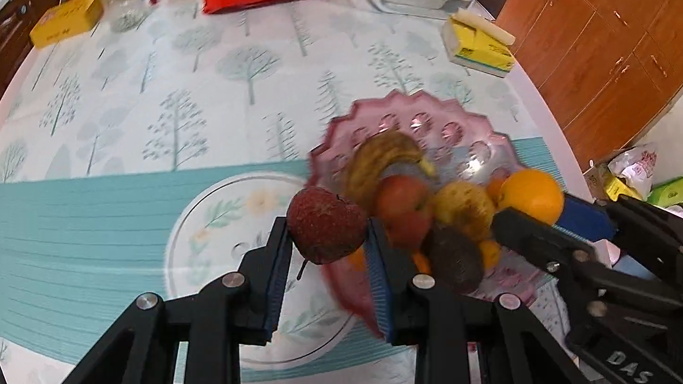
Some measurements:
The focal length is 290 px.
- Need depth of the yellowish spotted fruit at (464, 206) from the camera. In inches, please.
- Around 10.1 in.
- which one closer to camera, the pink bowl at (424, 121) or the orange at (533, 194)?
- Looks like the orange.
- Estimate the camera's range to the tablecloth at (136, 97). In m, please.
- It's about 0.343 m away.
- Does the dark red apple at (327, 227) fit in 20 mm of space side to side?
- No.
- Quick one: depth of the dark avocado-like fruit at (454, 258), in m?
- Around 0.222 m.
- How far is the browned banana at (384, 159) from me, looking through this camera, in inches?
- 10.7 in.
